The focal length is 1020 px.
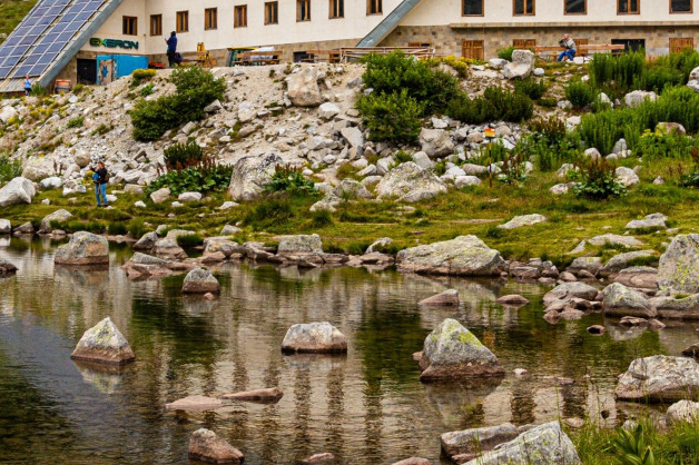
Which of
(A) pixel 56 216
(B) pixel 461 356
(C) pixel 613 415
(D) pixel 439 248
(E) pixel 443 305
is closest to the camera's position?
(C) pixel 613 415

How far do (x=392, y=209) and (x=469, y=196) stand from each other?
3130 mm

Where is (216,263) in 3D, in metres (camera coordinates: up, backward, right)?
(-1.02, -35.10, -4.59)

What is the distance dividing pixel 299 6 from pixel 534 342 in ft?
157

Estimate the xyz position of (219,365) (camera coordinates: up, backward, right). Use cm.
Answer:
(-250, -1959, -248)

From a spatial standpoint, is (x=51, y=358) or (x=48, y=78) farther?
(x=48, y=78)

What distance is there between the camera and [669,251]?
26.3 m

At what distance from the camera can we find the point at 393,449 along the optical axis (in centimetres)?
1423

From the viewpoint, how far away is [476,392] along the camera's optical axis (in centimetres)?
1725

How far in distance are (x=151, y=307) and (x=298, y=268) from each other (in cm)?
839

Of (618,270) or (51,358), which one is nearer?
(51,358)

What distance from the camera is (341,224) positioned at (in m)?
39.1

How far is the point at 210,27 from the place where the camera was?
70345 mm

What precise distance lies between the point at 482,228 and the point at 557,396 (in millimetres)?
19385

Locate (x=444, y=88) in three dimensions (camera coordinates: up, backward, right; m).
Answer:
(6.88, -48.04, 4.52)

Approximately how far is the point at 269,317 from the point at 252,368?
5.31m

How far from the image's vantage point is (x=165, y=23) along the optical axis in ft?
238

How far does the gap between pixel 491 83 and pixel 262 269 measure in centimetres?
2040

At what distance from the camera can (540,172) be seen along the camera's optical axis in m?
42.4

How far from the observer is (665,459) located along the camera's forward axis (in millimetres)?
11296

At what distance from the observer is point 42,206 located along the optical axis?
47.7 meters

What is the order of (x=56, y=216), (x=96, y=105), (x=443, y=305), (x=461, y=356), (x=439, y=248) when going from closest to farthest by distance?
(x=461, y=356)
(x=443, y=305)
(x=439, y=248)
(x=56, y=216)
(x=96, y=105)

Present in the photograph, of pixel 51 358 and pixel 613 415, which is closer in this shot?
pixel 613 415
